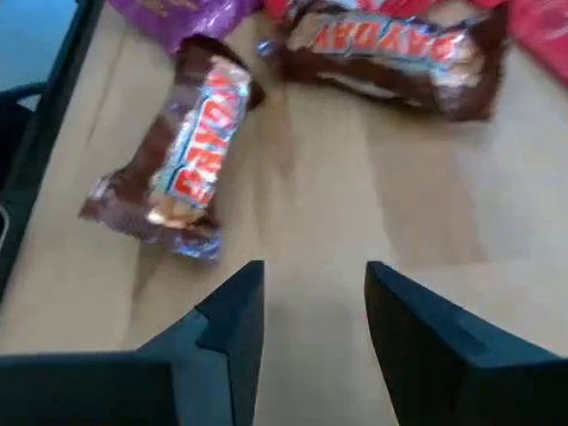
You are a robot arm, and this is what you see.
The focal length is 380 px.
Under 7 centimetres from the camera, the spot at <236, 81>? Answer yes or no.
no

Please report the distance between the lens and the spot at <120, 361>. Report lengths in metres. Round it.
approx. 0.04 metres

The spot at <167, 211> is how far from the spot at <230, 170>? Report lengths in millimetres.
approx. 34 millimetres

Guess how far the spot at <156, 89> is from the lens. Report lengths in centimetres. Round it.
approx. 18 centimetres

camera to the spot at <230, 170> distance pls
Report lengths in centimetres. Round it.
approx. 15 centimetres

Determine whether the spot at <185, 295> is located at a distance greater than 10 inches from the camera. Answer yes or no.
no

